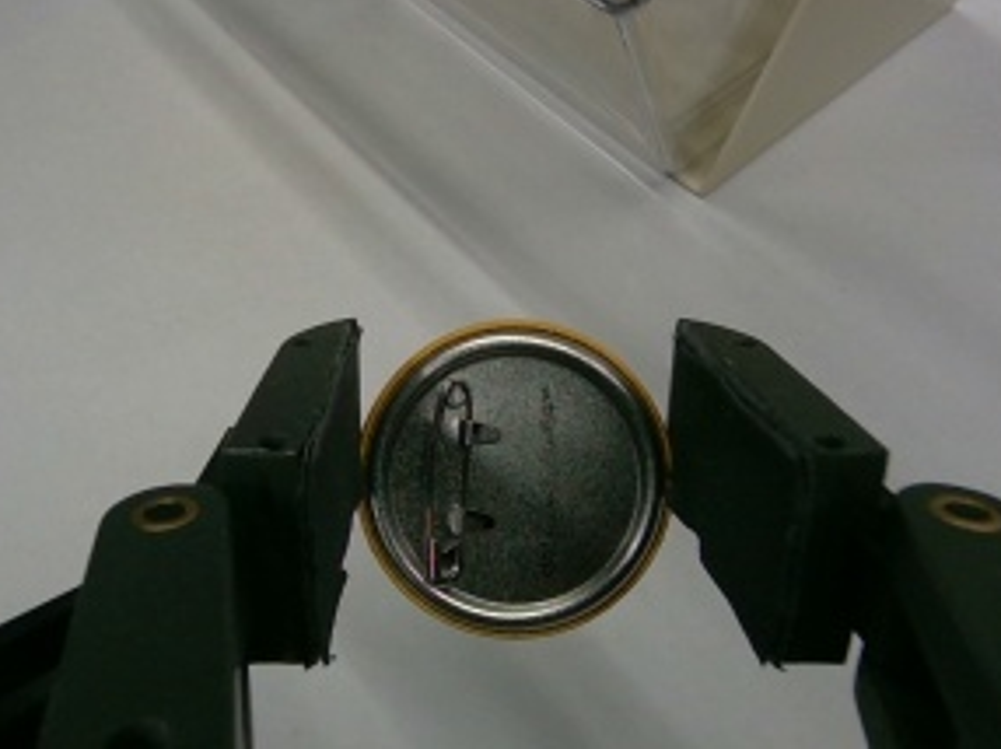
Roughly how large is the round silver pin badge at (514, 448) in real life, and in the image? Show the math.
Real size ≈ 3.6 cm
Endpoints: (514, 323), (514, 635)
Size in the image = 635 - 323 = 312 px
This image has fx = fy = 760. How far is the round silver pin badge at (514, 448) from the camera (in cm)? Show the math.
Depth = focal length * real size / size in the image = 760 * 3.6 / 312 = 8.8 cm
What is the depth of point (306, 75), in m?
0.238
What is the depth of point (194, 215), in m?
0.209
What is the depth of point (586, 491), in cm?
8.9
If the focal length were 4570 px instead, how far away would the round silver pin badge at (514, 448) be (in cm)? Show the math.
Depth = focal length * real size / size in the image = 4570 * 3.6 / 312 = 52.7 cm
